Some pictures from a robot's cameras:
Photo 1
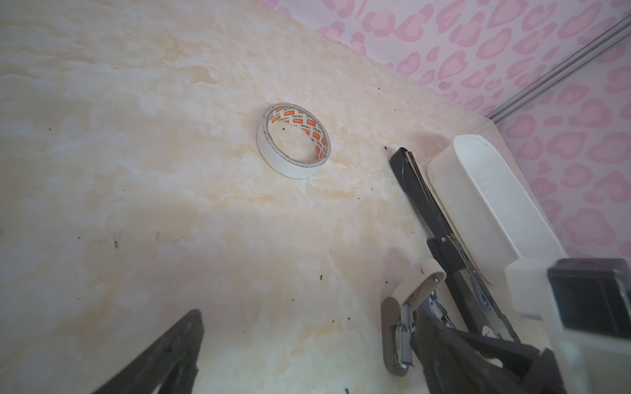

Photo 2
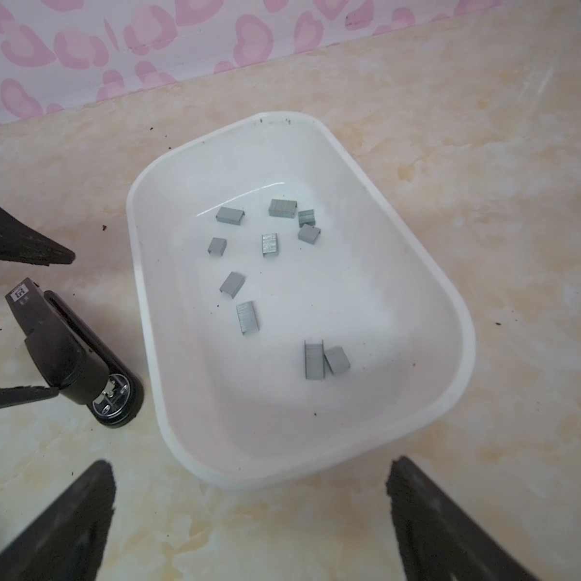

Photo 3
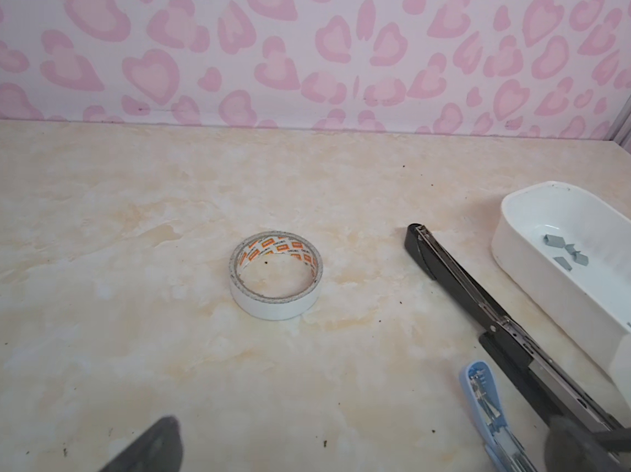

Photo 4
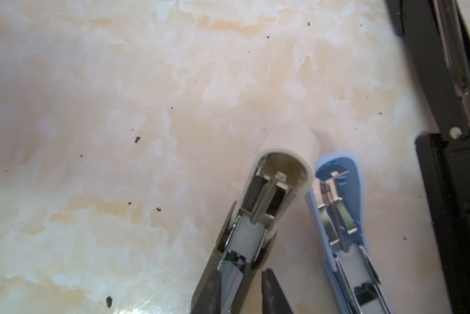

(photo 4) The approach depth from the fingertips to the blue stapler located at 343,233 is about 22 millimetres.
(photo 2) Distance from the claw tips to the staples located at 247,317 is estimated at 154 millimetres.
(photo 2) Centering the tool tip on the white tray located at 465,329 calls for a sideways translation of 103 millimetres to the right.
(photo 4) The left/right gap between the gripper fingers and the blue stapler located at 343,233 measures 56 millimetres to the right.
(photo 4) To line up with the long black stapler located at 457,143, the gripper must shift right.
